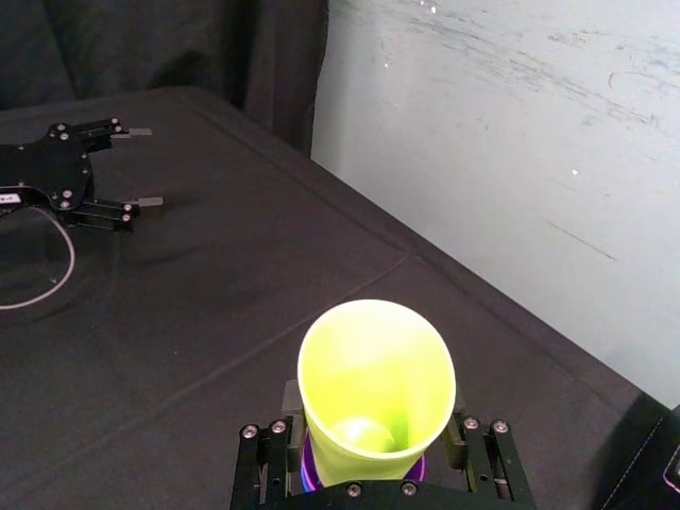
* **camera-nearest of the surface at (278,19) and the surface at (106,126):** The surface at (106,126)
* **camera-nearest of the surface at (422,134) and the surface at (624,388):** The surface at (624,388)
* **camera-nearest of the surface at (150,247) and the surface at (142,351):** The surface at (142,351)
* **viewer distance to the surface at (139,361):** 0.343 metres
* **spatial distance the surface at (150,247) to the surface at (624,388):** 0.484 metres
